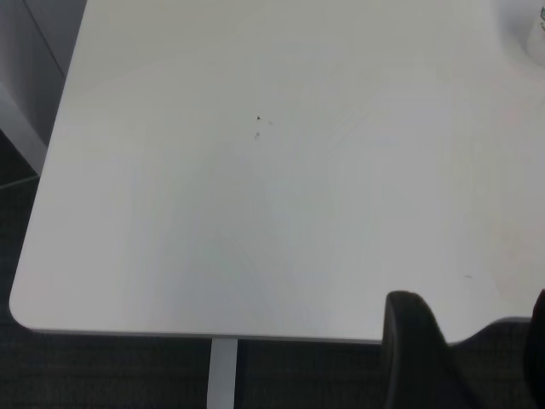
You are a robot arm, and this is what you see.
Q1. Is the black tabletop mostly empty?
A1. It's mostly empty, but it's white, not black.

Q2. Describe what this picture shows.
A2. A mostly bare white tabletop with a few small dark marks is seen from above, with dark flooring below it, black gripper fingers at the lower right and part of a whitish object at the top right edge.

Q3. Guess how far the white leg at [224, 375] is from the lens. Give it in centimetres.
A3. 120.8 cm or so.

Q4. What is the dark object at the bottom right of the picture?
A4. It looks like the black fingers of the robot's or hand-held gripper.

